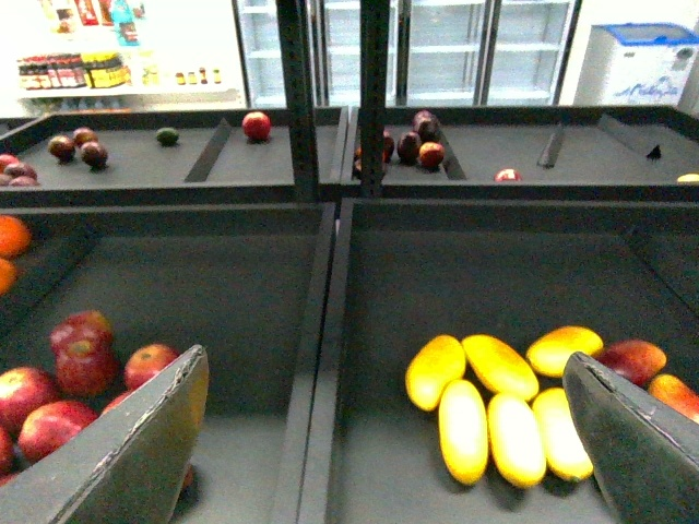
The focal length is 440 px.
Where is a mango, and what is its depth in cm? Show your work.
Location: (464, 431)
Opposite edges: (439, 433), (487, 430)
Size in the image = √((487 - 439)² + (433 - 430)²) = 48 px
Physical size ≈ 5.3 cm
Depth = focal length × physical size / size in the image = 440 × 5.3 / 48 = 48.6 cm
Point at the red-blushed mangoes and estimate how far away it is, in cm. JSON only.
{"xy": [634, 361], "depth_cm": 56.4}
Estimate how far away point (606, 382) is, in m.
0.086
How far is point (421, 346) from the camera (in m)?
0.668
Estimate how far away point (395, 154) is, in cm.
122.9
